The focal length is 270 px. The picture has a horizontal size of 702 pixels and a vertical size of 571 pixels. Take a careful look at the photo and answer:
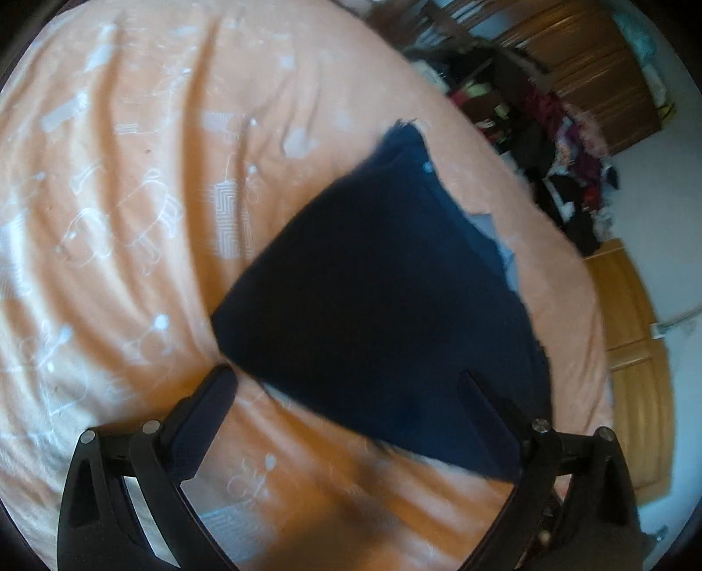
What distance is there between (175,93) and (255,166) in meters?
0.082

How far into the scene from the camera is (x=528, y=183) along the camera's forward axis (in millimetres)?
1301

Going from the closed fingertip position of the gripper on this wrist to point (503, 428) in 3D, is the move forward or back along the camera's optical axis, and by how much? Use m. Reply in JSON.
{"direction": "back", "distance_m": 0.064}

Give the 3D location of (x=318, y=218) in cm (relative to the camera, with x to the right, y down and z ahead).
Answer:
(-1.8, -4.4, 15.5)

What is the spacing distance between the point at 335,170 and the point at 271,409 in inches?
6.29

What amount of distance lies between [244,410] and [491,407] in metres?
0.096

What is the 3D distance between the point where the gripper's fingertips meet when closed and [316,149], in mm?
149

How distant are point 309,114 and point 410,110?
26.8cm

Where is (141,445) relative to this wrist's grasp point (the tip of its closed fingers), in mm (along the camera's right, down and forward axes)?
(-60, 9, -79)

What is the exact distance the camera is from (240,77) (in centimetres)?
14.6

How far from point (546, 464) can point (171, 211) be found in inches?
6.27

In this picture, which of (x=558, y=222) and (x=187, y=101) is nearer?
(x=187, y=101)

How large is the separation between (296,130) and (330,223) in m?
0.081

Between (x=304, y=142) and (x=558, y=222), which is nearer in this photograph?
(x=304, y=142)

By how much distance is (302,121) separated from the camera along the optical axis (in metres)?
0.176

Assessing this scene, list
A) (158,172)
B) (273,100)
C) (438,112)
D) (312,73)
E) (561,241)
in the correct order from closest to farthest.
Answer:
1. (158,172)
2. (273,100)
3. (312,73)
4. (438,112)
5. (561,241)

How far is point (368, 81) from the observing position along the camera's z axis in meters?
0.303

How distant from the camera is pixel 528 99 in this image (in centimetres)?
96.0

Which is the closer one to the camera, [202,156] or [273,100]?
[202,156]

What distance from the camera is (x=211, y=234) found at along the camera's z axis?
4.19 inches

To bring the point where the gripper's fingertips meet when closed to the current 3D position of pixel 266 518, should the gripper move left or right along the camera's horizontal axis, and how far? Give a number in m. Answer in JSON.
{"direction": "left", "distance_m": 0.036}

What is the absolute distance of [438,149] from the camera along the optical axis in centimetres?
36.8

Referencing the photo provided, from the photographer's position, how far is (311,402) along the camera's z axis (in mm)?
118

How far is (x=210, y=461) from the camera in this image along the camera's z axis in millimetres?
83

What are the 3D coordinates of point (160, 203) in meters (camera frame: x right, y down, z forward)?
(-0.083, -0.040, 0.093)

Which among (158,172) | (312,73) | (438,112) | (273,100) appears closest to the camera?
(158,172)

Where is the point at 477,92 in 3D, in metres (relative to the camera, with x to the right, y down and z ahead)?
(0.746, -1.172, 1.118)
